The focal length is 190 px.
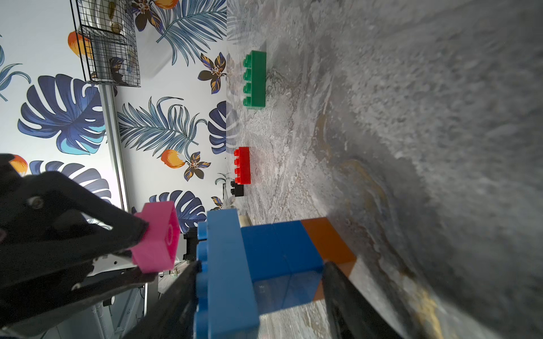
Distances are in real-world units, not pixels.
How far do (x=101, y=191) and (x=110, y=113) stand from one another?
0.902ft

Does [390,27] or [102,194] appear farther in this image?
[102,194]

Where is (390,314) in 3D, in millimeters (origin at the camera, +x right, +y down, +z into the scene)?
(56, 61, 83)

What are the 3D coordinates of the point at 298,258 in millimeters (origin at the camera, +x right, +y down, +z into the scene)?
(18, 43, 96)

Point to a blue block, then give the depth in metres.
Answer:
(275,249), 0.099 metres

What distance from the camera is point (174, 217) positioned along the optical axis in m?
0.15

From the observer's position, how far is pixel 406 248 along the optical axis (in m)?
0.08

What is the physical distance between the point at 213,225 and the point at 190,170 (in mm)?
722

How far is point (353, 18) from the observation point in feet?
0.33

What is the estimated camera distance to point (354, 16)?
0.10 meters

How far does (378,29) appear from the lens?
8.6 centimetres

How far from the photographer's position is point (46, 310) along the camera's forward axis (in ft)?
0.42

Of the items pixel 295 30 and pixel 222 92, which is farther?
pixel 222 92

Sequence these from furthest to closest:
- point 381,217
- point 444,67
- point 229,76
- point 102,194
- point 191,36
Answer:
point 102,194, point 191,36, point 229,76, point 381,217, point 444,67

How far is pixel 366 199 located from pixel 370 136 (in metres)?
0.03

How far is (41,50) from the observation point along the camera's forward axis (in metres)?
0.55

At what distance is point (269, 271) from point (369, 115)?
0.08 m

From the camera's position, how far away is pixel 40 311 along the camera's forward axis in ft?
0.42
